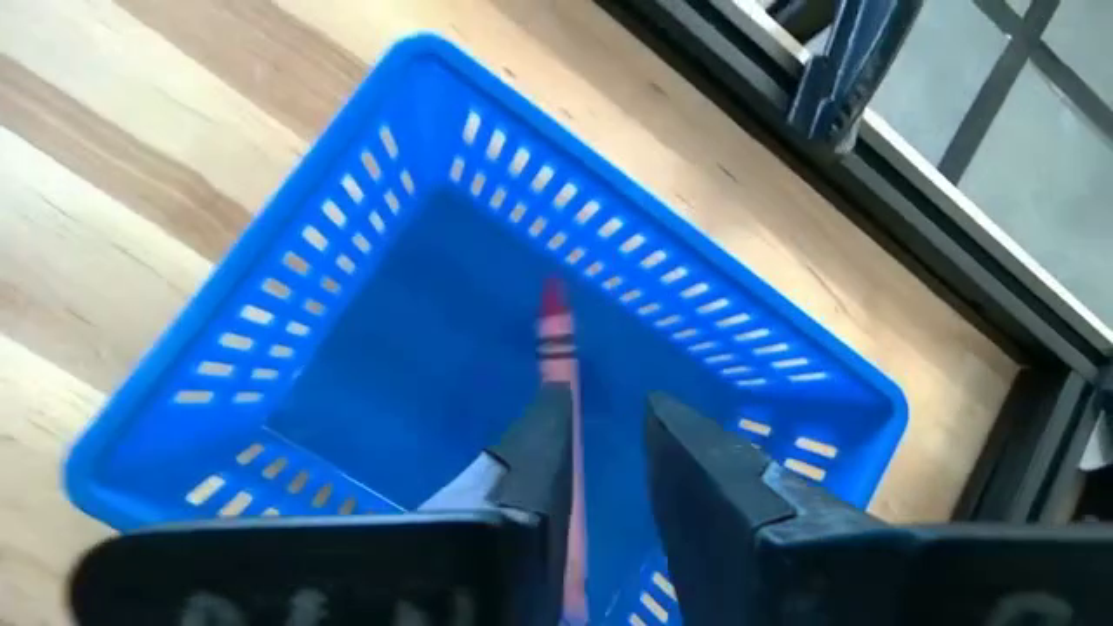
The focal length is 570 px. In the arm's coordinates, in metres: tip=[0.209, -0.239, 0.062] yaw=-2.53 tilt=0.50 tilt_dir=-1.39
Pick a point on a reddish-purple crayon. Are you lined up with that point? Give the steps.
Reddish-purple crayon: at (553, 339)
Going straight down, the gripper lands at: (549, 393)
Offset right in the picture ≈ 0.000 m
Offset up in the picture ≈ 0.017 m
Picture right, in the arm's axes = (cos(yaw), sin(yaw)) = (cos(-2.53), sin(-2.53)) = (-0.819, -0.574)
Picture up, in the arm's axes = (-sin(yaw), cos(yaw)) = (0.574, -0.819)
Move = offset right × picture right + offset up × picture up = 0.000 × (-0.819, -0.574) + 0.017 × (0.574, -0.819) = (0.010, -0.014) m
New position = tip + move = (0.209, -0.239) + (0.010, -0.014) = (0.219, -0.253) m
Length of the move = √(0.010² + (-0.014)²) = 0.017 m
Lined up (within 0.02 m)? 0.017 < 0.02, so yes
